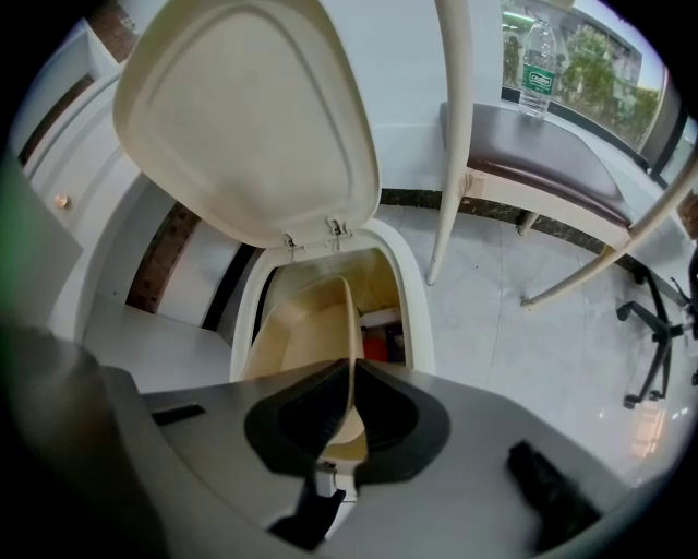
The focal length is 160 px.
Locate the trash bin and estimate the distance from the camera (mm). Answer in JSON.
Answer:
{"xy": [421, 317], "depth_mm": 135}

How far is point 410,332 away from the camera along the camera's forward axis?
12.9 centimetres

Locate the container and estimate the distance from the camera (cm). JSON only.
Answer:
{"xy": [300, 328], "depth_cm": 19.6}

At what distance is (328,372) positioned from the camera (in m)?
0.086

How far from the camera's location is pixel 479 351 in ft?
1.181

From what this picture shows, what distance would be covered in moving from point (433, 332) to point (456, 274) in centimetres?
19.6

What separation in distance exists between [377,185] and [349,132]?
0.145 ft

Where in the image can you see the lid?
(250, 110)

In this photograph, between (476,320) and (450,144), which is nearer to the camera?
(450,144)

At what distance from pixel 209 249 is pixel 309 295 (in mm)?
883

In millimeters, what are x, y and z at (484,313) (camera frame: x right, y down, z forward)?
(385, 109, 394)

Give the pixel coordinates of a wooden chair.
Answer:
(545, 174)

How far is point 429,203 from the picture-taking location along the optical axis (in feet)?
1.951

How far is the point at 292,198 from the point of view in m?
0.146

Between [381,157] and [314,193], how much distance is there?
526 mm

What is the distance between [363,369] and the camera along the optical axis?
0.091m

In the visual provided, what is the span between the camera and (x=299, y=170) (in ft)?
0.393

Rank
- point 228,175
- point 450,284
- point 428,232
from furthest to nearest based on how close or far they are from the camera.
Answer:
1. point 428,232
2. point 450,284
3. point 228,175

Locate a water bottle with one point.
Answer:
(534,60)

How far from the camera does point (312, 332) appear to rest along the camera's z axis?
0.601 feet

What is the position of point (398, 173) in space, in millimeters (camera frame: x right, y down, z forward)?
(174, -381, 539)

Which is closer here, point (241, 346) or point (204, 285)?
point (241, 346)
